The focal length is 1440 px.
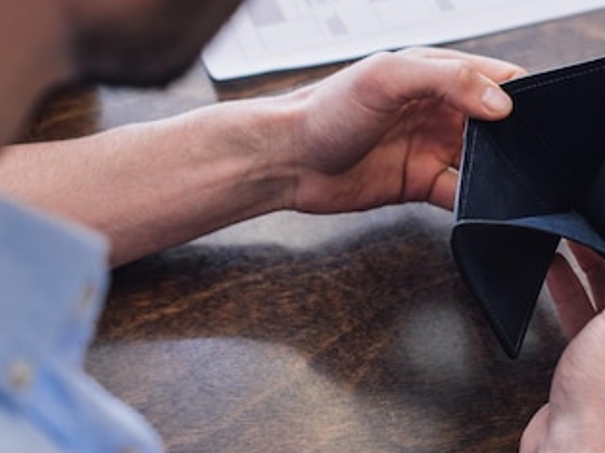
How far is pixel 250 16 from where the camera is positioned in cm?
126

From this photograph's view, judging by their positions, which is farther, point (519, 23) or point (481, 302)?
point (519, 23)

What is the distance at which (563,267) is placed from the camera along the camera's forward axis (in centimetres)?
105

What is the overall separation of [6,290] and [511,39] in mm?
668

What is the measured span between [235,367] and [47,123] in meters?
0.31

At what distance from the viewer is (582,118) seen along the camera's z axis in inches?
40.1

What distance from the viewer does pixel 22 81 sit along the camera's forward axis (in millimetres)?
708

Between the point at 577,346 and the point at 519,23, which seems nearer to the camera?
the point at 577,346

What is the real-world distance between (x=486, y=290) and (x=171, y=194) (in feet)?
0.85

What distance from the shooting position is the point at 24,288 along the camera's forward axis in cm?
70

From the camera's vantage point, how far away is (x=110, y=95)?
1220mm

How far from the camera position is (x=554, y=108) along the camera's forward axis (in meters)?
1.01

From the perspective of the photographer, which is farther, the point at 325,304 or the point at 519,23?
the point at 519,23

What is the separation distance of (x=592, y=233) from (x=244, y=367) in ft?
0.86

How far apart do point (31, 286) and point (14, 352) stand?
3cm

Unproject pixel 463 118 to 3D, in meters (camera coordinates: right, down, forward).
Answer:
(0.13, -0.09, 1.13)

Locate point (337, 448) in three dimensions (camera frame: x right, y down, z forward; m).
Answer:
(0.02, 0.15, 0.96)

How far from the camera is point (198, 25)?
0.75m

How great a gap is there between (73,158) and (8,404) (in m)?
0.44

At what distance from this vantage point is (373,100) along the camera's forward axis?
108cm

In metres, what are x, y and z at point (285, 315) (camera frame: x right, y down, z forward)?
(-0.01, 0.06, 1.04)
